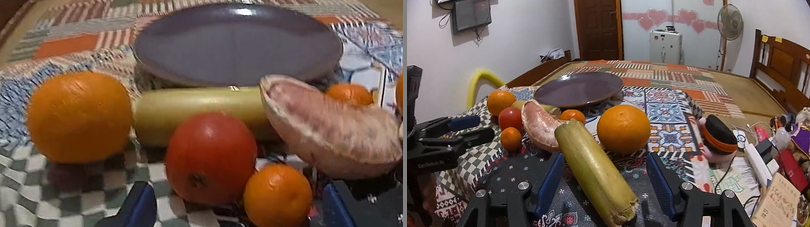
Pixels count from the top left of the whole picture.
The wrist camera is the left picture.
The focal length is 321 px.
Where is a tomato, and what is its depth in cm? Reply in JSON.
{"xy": [211, 158], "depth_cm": 14.9}
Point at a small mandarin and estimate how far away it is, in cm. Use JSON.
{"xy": [277, 198], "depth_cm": 14.1}
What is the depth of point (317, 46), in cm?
30.1
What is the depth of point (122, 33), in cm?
80.1
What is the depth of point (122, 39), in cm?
77.0
